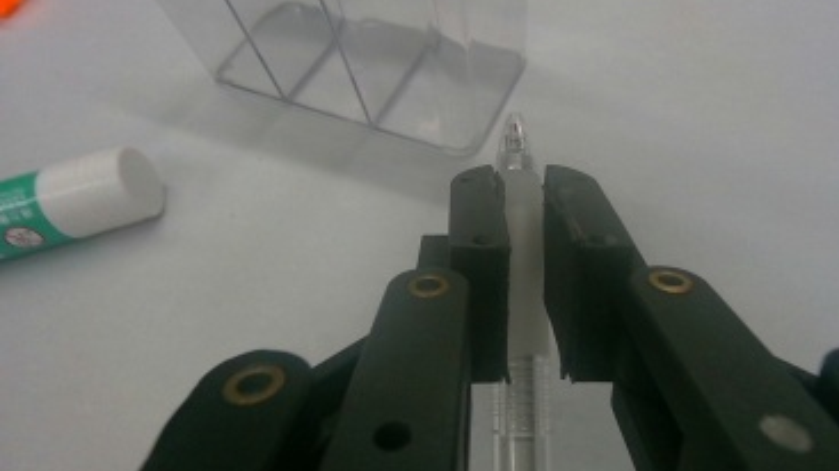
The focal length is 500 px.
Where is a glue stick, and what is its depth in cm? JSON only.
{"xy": [94, 193], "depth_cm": 15.9}
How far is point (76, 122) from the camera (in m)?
0.21
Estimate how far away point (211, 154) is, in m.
0.19
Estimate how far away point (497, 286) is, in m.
0.08
